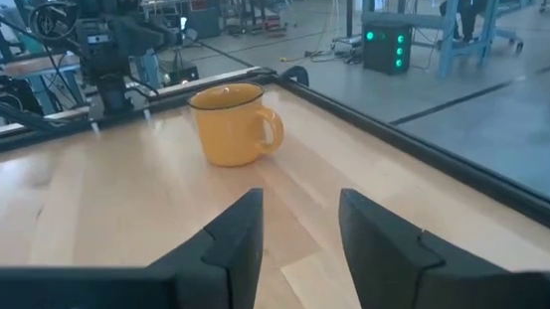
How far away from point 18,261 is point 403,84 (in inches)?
137.65

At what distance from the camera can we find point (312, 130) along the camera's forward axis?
54.6cm

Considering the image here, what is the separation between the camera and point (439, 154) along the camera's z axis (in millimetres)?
412

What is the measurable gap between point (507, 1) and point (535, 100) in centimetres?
152.1

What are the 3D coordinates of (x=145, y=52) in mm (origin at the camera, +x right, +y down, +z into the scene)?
(-211, -167, 521)

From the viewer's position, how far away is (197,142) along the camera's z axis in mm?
559

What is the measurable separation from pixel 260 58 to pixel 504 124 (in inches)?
121.92

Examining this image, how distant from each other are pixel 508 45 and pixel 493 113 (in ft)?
6.824

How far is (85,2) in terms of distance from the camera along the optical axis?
0.529 metres

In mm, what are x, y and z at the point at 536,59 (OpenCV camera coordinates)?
(2831, -1033, 3516)

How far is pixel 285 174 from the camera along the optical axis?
43.8 cm

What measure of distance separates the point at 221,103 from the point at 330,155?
7.22 inches

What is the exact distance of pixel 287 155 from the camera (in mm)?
484

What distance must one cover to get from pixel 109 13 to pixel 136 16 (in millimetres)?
43

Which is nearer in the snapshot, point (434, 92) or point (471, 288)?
point (471, 288)

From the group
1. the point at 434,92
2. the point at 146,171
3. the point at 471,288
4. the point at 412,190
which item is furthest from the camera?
the point at 434,92

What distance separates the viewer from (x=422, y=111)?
2.729 metres

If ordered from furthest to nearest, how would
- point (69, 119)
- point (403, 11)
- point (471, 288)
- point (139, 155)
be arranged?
1. point (403, 11)
2. point (69, 119)
3. point (139, 155)
4. point (471, 288)

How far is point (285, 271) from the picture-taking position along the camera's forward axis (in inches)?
11.52

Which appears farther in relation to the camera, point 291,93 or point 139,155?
point 291,93

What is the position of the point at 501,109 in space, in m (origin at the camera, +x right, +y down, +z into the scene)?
(1.822, -0.359, 2.606)

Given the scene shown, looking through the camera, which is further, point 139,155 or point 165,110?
point 165,110

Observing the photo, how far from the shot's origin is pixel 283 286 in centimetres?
27.9
